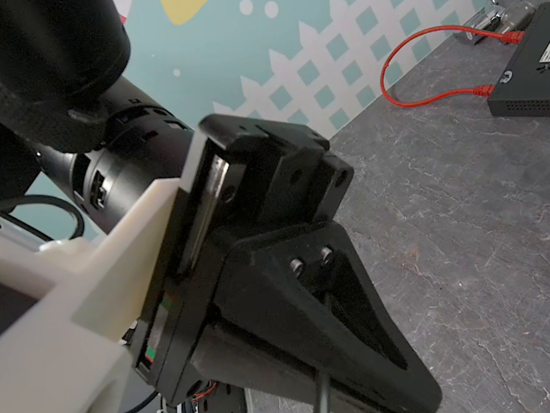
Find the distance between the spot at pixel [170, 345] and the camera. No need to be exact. Approx. 15 centimeters.
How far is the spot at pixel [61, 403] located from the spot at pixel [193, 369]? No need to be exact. Approx. 8 centimeters.
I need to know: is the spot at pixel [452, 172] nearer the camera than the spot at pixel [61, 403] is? No.
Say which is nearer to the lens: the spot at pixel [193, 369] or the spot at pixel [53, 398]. The spot at pixel [53, 398].
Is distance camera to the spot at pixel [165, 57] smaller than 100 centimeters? Yes.
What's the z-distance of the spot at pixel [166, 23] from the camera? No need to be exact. Approx. 64 centimeters.
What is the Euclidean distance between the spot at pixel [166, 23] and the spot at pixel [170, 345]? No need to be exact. Approx. 58 centimeters.
